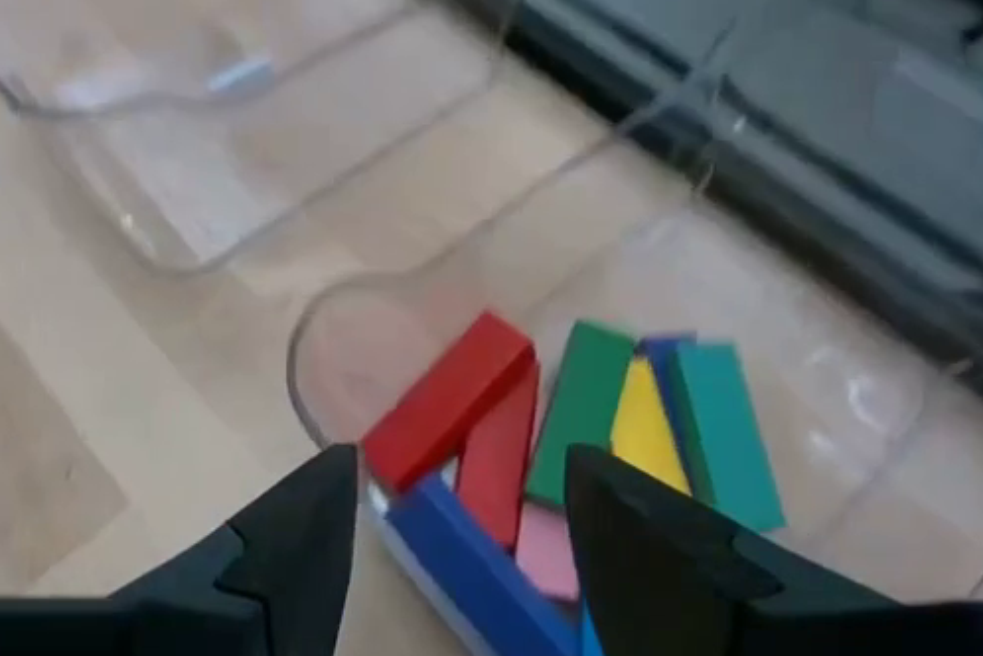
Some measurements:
the red bar @ (417, 435) est. width: 0.026 meters
the red bar @ (417, 435) range from camera: 0.239 meters
the red bar @ (417, 435) real-world length: 0.077 meters
measured depth of the green bar @ (597, 352): 0.251 meters
